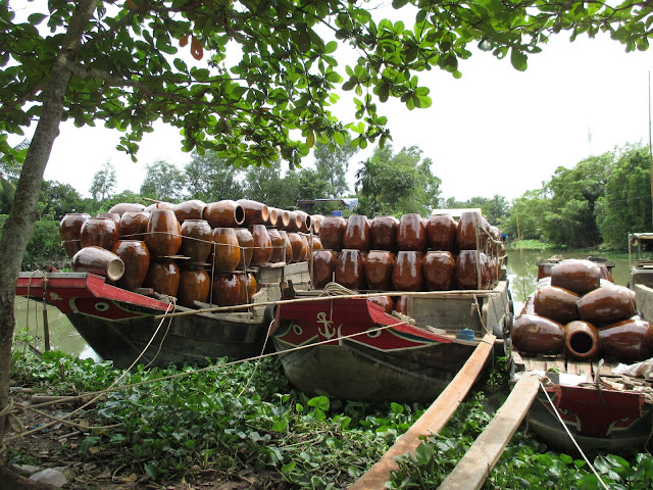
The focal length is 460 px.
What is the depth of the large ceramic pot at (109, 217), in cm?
583.8
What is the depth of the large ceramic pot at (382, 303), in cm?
530.1
